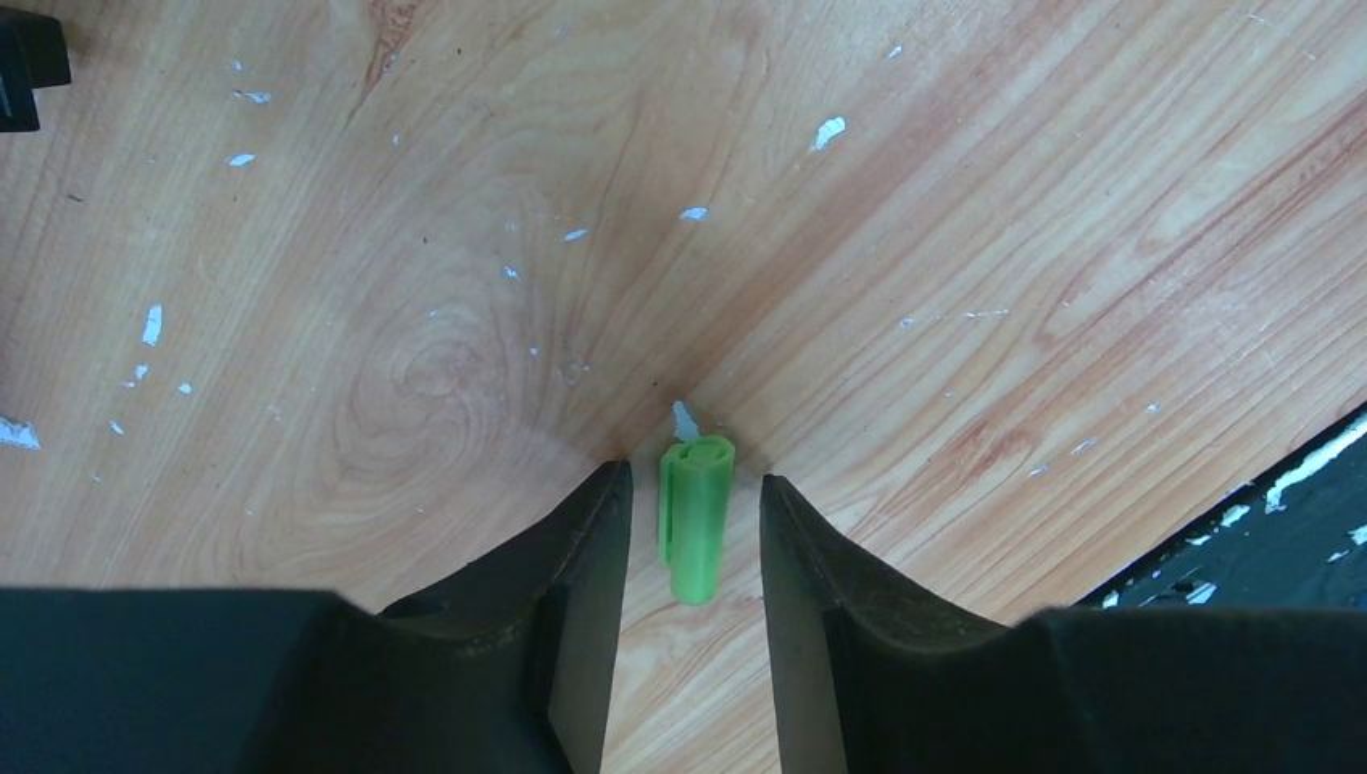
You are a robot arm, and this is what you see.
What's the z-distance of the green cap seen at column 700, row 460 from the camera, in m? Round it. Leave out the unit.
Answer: 0.14
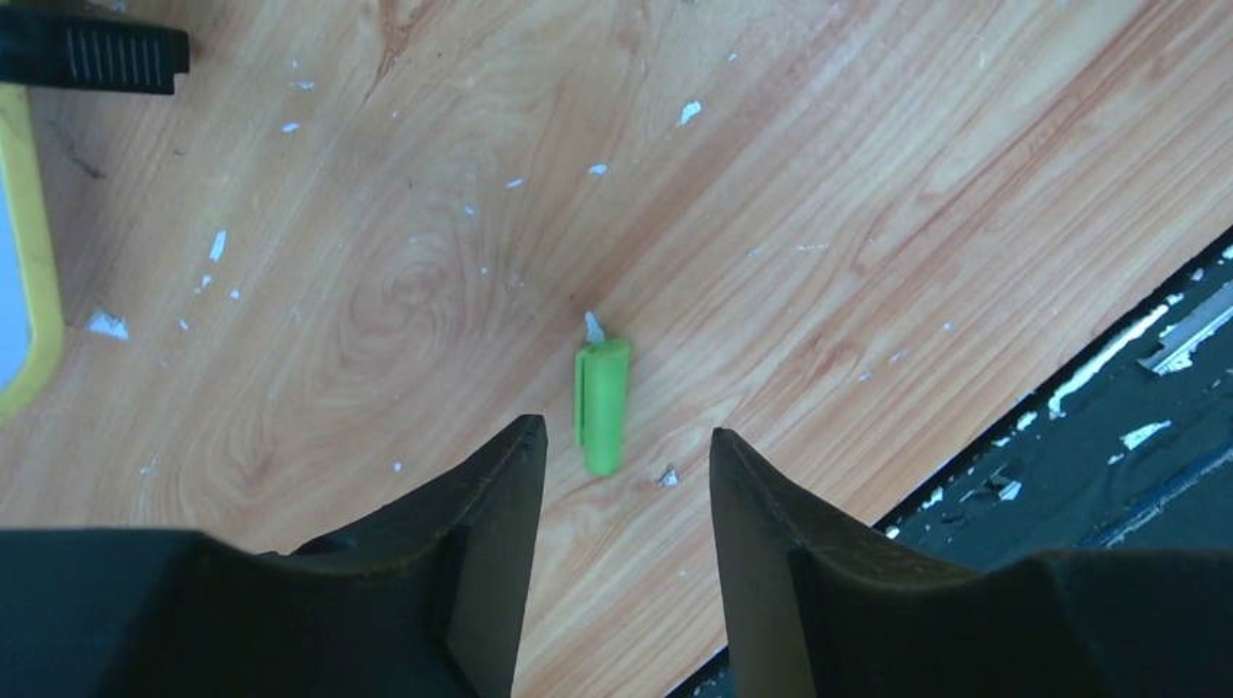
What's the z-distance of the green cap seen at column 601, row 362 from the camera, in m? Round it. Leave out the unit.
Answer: 0.17
